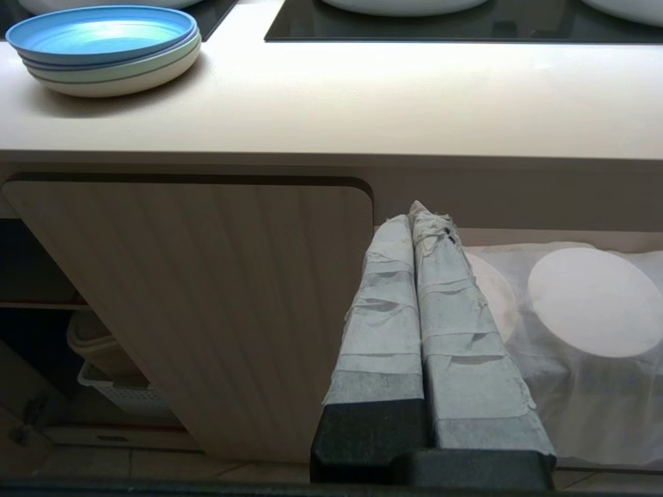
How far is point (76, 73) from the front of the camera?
1.595ft

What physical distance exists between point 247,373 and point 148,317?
0.182 meters

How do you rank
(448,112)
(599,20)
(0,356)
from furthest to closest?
(0,356), (599,20), (448,112)

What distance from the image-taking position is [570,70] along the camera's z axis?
1.620 feet

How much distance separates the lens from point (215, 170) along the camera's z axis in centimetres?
45.3

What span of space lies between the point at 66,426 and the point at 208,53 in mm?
968

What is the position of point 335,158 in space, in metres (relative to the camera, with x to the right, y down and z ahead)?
(0.004, -0.084, 0.415)

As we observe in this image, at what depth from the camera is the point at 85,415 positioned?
113.5 centimetres

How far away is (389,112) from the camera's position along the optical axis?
1.489 feet

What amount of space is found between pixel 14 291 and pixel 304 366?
1.963ft

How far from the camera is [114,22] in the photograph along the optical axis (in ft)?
1.975

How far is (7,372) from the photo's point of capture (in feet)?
3.267

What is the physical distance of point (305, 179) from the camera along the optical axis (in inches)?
17.44

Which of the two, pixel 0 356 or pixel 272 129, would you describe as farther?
pixel 0 356

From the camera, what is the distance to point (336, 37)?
1.971 ft

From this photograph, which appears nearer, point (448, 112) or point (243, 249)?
point (448, 112)

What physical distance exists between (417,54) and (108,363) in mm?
851

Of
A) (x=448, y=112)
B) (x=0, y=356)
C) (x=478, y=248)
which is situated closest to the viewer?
(x=448, y=112)

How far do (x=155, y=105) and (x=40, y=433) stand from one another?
0.953 m

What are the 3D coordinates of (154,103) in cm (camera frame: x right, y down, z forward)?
(-19.3, -15.9, 50.5)

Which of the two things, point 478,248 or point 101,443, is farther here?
point 101,443

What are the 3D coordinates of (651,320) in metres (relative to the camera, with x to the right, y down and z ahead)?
(0.528, 0.120, 0.678)

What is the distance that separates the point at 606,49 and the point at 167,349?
0.755 metres
